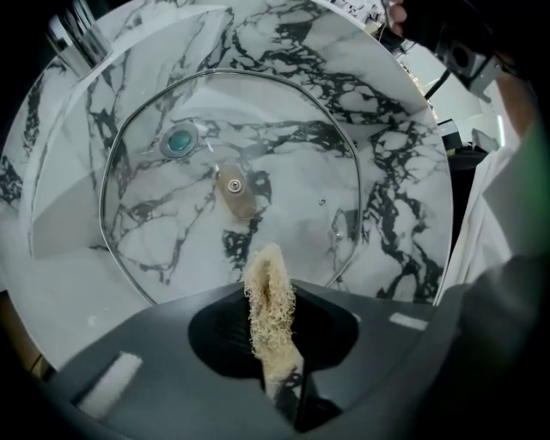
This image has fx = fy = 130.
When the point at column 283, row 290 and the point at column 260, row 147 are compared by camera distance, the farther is the point at column 260, row 147.
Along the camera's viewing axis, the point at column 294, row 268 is 18.4 cm out.
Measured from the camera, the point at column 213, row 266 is 15.9 cm away.
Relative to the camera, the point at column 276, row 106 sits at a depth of 18.5 cm.
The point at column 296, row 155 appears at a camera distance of 19.2 cm.
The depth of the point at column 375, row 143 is 17.6 cm.
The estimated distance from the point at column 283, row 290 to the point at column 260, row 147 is 18.4 cm.
